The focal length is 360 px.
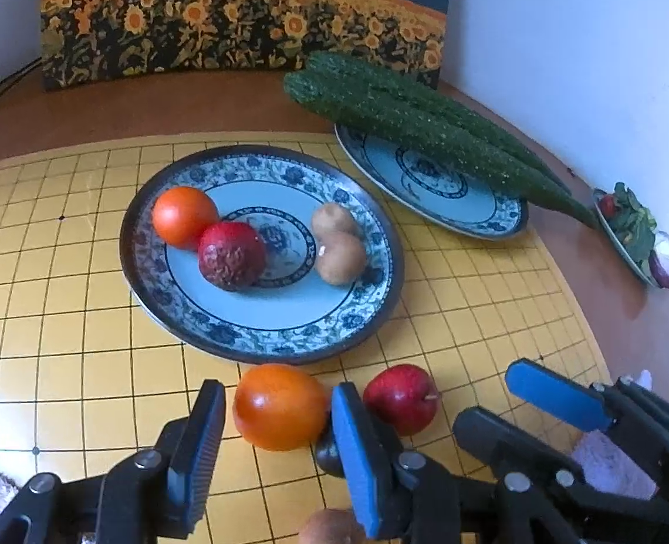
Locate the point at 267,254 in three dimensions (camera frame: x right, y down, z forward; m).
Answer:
(-0.035, -0.009, 0.185)

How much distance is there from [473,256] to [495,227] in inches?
1.44

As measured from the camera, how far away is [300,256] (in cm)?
19.0

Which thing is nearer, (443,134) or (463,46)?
(443,134)

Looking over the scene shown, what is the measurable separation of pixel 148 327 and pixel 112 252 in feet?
0.167

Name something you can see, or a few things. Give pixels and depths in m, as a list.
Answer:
- blue patterned plate (367, 302): 0.178 m
- small brown fruit (328, 539): 0.097 m
- loose orange fruit (280, 405): 0.115 m
- yellow grid mat (56, 321): 0.131 m
- red apple (400, 399): 0.132 m

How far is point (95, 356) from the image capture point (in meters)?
0.129

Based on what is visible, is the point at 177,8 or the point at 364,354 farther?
the point at 177,8

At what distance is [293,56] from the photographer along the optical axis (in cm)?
35.4

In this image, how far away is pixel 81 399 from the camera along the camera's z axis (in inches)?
4.56

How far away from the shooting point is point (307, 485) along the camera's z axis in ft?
0.414

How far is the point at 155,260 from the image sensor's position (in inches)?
6.27

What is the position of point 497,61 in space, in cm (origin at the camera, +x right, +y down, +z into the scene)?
(26.4, -32.3, 44.6)

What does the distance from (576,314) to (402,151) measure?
19.9cm

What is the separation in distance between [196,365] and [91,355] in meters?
0.049

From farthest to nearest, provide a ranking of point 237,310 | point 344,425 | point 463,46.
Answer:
point 463,46
point 237,310
point 344,425

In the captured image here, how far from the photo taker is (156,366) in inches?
5.37

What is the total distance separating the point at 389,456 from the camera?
0.080 m
